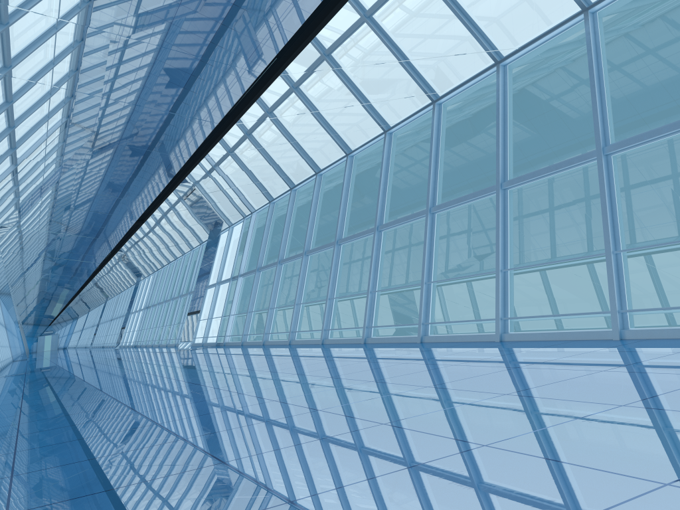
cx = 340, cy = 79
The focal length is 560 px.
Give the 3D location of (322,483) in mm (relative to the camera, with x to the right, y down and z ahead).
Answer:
(-77, 1754, 2445)

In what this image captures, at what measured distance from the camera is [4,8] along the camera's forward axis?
613cm

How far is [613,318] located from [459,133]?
141ft

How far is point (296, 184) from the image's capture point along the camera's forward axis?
57.6 ft

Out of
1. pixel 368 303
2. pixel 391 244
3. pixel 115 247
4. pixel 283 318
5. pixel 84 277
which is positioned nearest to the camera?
pixel 368 303

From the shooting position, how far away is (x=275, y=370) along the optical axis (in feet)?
26.0

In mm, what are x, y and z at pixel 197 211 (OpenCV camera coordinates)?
(-4258, 3937, 16809)

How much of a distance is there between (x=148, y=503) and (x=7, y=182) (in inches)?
477

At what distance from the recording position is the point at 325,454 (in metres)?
2.93

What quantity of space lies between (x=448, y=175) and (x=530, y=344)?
39612mm

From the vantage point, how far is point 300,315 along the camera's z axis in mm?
32867

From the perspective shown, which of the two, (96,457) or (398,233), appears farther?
(398,233)

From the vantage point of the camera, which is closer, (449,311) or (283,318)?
(283,318)

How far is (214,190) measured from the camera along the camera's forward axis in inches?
557

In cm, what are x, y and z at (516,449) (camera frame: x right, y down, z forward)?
(81, 170, 258)

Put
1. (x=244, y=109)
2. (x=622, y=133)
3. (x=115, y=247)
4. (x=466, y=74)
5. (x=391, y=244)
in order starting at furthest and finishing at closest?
(x=622, y=133), (x=391, y=244), (x=115, y=247), (x=466, y=74), (x=244, y=109)

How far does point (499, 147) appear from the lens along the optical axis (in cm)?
939

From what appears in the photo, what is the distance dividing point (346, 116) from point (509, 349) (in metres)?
5.05

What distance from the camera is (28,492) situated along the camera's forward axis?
115 inches

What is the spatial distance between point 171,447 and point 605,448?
2.61m

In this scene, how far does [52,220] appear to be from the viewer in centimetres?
1604

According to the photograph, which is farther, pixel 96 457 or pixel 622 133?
pixel 622 133

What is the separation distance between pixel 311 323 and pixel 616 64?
1601 inches
